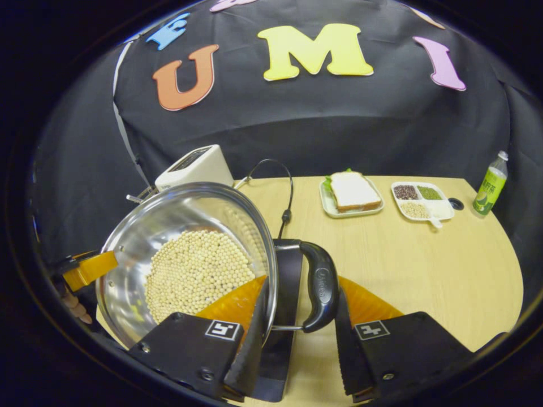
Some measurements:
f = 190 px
[request] Looking from the camera, how much further away is point (x=169, y=119) than point (x=403, y=296) (m)?
[reply] about 0.354 meters
[request] camera to point (x=260, y=128) distance pls
[m]
[reply] about 0.592 meters
[request] Nearer to camera: point (x=224, y=93), or point (x=212, y=208)?
[reply] point (x=212, y=208)
[request] What's the range from the camera to point (x=397, y=176) (m)?
[reply] about 0.463 meters
[request] How far is point (x=254, y=237) from where the picture was taken (m)?
[reply] about 0.173 meters
[request] So how far is point (x=169, y=119) from point (x=224, y=93) (m)?
[reply] about 0.241 meters
